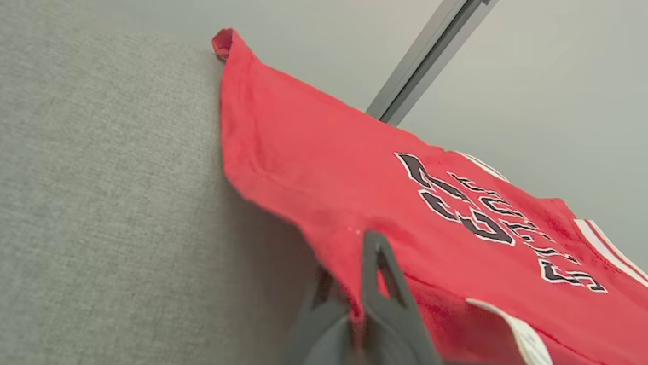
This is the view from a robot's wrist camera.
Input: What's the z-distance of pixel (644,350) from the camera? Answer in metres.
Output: It's roughly 0.240 m from the lens.
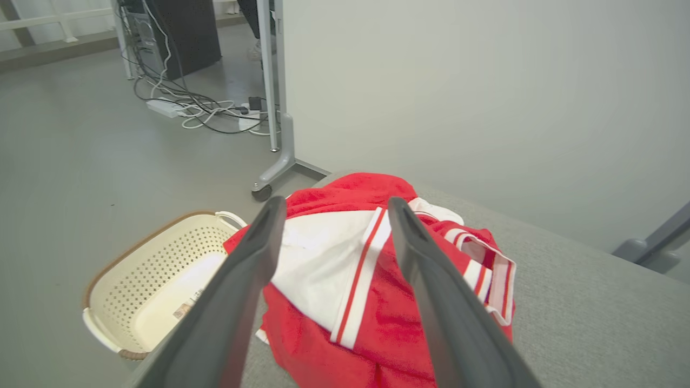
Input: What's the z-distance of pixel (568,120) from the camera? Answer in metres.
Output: It's roughly 0.508 m from the lens.
